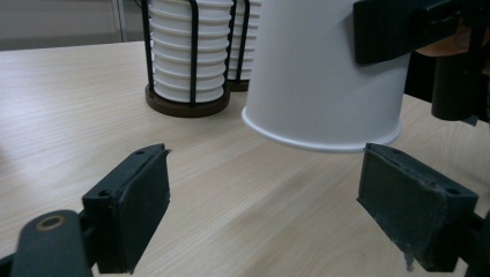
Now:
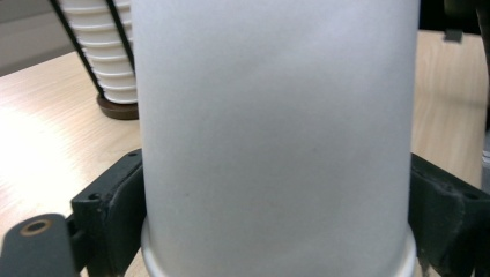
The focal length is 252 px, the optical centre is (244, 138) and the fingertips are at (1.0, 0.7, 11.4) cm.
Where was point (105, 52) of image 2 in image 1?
[172, 52]
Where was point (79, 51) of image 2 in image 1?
[146, 44]
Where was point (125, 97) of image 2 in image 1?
[176, 95]
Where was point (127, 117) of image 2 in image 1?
[172, 113]
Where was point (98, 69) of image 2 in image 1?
[158, 65]
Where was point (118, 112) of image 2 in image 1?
[164, 106]
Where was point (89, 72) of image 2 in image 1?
[148, 64]
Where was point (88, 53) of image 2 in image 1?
[154, 48]
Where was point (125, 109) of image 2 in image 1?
[172, 105]
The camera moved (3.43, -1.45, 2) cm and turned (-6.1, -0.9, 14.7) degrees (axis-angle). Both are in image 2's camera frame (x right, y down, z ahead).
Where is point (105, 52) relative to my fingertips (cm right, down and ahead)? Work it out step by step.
In image 1: (172, 52)
Lens distortion: small
Without the rotation = (172, 52) rotated by (6.1, 0.9, -14.7) degrees = (150, 43)
Parallax in x = 150 - 105 = 45 px
Pixels from centre = 150 - 244 = -94 px
Depth = (focal length * move right - pixels from centre * move ahead) / parallax = (252 * 3.43 - (-94) * 2) / 45 = (864.36 - (-188)) / 45 = 1052.36 / 45 = 23.4 cm
Right of the camera: about -13.1 cm
Down from the camera: about -8.1 cm
Offset = (right, down, depth) - fingertips = (-13.1, -8.1, 23.4) - (1.0, 0.7, 11.4) = (-14.1, -8.8, 12.0) cm
Would closing now pinch that exact spot? no
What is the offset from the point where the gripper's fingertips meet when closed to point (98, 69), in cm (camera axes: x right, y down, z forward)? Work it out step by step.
In image 1: (158, 65)
Lens distortion: small
Without the rotation = (158, 65) rotated by (6.1, 0.9, -14.7) degrees = (140, 61)
Parallax in x = 140 - 98 = 42 px
Pixels from centre = 140 - 244 = -104 px
Depth = (focal length * move right - pixels from centre * move ahead) / parallax = (252 * 3.43 - (-104) * 2) / 42 = (864.36 - (-208)) / 42 = 1072.36 / 42 = 25.5 cm
Right of the camera: about -15.0 cm
Down from the camera: about -7.1 cm
Offset = (right, down, depth) - fingertips = (-15.0, -7.1, 25.5) - (1.0, 0.7, 11.4) = (-16.0, -7.8, 14.1) cm
Would closing now pinch that exact spot? no
